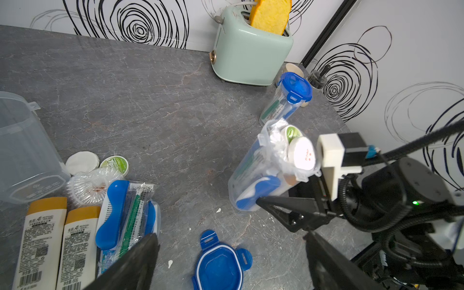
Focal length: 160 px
Relative to the end effector, the container located at (x=42, y=169) falls on the left.
The forward offset of the container located at (x=42, y=169) from the gripper's fingertips along the tool axis is 126 millimeters.
The remaining forward travel before the fingers are even with the blue lid located at (x=297, y=88) is 348 millimeters.
In the left-right direction, the blue lid located at (x=297, y=88) is displaced from the claw by 163 millimeters right.
In end-effector coordinates, the vertical delta from the gripper's pointing axis to the blue lid located at (x=297, y=88) is 30 millimeters up.
